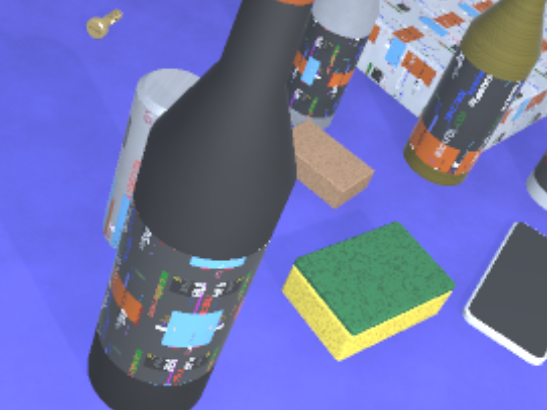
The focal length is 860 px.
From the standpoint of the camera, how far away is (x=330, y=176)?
2.303ft

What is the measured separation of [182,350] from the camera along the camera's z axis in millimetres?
473

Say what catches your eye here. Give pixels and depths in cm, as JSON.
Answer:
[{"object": "box", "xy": [327, 166], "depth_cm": 71.0}, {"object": "phone", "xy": [525, 293], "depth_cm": 69.4}]

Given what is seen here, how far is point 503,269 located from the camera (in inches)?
27.82

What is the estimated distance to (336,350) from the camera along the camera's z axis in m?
0.593

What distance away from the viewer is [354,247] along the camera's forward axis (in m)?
0.630

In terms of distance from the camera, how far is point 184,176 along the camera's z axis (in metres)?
0.395
